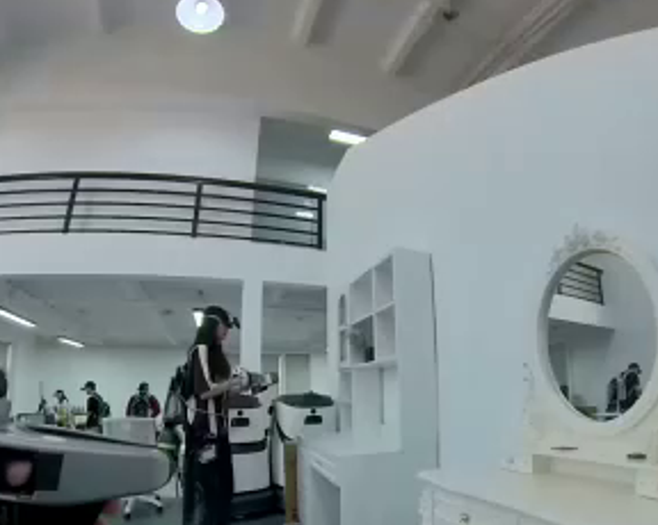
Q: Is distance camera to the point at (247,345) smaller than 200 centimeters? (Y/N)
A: N
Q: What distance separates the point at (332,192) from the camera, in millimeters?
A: I'd say 4262 millimeters.
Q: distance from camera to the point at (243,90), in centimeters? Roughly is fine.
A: 494 centimeters from the camera.
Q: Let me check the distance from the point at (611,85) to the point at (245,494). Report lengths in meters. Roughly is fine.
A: It's about 3.49 meters.
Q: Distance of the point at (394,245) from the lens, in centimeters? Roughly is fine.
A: Its depth is about 252 centimeters.
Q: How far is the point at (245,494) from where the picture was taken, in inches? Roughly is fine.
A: Roughly 98 inches.
